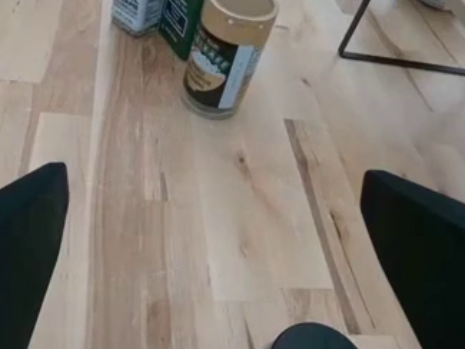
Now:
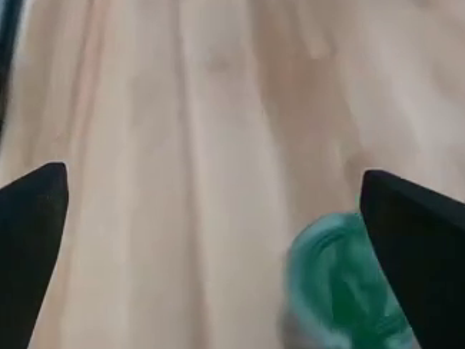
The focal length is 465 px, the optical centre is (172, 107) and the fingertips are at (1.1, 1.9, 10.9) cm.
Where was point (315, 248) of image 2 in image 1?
out of view
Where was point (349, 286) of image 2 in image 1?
out of view
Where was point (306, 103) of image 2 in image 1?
[129, 242]
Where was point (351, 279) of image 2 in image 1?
out of view
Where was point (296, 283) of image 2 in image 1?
out of view
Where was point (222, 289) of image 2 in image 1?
out of view
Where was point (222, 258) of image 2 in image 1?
out of view
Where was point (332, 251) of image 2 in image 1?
out of view
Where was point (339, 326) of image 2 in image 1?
out of view
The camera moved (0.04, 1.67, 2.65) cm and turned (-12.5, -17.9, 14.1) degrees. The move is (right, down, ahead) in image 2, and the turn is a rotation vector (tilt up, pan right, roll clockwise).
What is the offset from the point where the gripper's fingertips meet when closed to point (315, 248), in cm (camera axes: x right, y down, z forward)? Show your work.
In image 1: out of view, so can't triangulate
Depth by eye ≈ 15.1 cm
Right of the camera = (x - centre x) * depth / focal length = (315 - 172) * 15.1 / 465 = 4.6 cm
Down from the camera = (y - centre y) * depth / focal length = (248 - 107) * 15.1 / 465 = 4.6 cm
From the fingertips = (right, down, depth) - fingertips = (4.6, 4.6, 15.1) - (1.1, 1.9, 10.9) = (3.5, 2.7, 4.2) cm
Would closing now pinch that exact spot? no
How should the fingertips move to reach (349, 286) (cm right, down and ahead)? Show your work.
In image 1: out of view, so can't triangulate
Depth by eye ≈ 14.3 cm
Right of the camera = (x - centre x) * depth / focal length = (349 - 172) * 14.3 / 465 = 5.4 cm
Down from the camera = (y - centre y) * depth / focal length = (286 - 107) * 14.3 / 465 = 5.5 cm
From the fingertips = (right, down, depth) - fingertips = (5.4, 5.5, 14.3) - (1.1, 1.9, 10.9) = (4.3, 3.6, 3.4) cm
Would closing now pinch that exact spot? no
